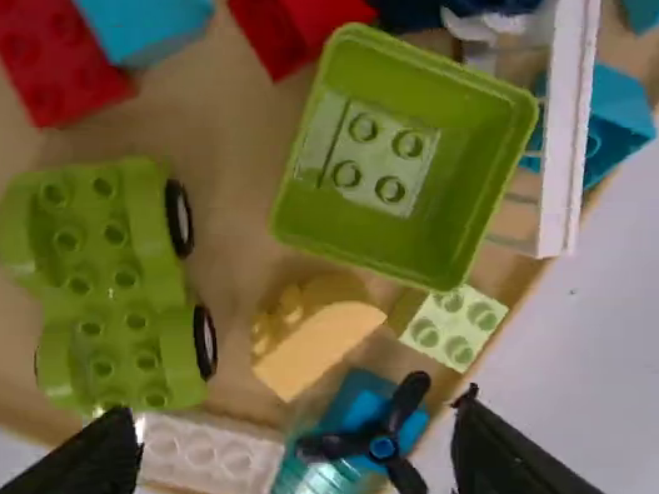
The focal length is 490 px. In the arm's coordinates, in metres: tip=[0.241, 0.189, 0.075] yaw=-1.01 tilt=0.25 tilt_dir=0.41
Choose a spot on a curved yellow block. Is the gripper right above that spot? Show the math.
Curved yellow block: pixel (320, 319)
Going straight down, the gripper lands at: (285, 298)
Offset right in the image ≈ 0.012 m
Offset up in the image ≈ -0.004 m
Image right, in the arm's axes = (cos(yaw), sin(yaw)) = (cos(-1.01), sin(-1.01)) = (0.532, -0.847)
Image up, in the arm's axes = (-sin(yaw), cos(yaw)) = (0.847, 0.532)
Move = offset right × image right + offset up × image up = 0.012 × (0.532, -0.847) + (-0.004) × (0.847, 0.532) = (0.003, -0.012) m
New position = tip + move = (0.241, 0.189) + (0.003, -0.012) = (0.244, 0.177) m
Distance to move = √(0.003² + (-0.012)²) = 0.012 m
Lined up (within 0.02 m)? 0.012 < 0.02, so yes
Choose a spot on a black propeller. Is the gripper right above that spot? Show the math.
Black propeller: pixel (375, 442)
Going straight down, the gripper lands at: (285, 298)
Offset right in the image ≈ 0.034 m
Offset up in the image ≈ -0.058 m
Image right, in the arm's axes = (cos(yaw), sin(yaw)) = (cos(-1.01), sin(-1.01)) = (0.532, -0.847)
Image up, in the arm's axes = (-sin(yaw), cos(yaw)) = (0.847, 0.532)
Move = offset right × image right + offset up × image up = 0.034 × (0.532, -0.847) + (-0.058) × (0.847, 0.532) = (-0.031, -0.060) m
New position = tip + move = (0.241, 0.189) + (-0.031, -0.060) = (0.210, 0.129) m
Distance to move = √((-0.031)² + (-0.060)²) = 0.068 m
Lined up (within 0.02 m)? 0.068 ≥ 0.02, so no
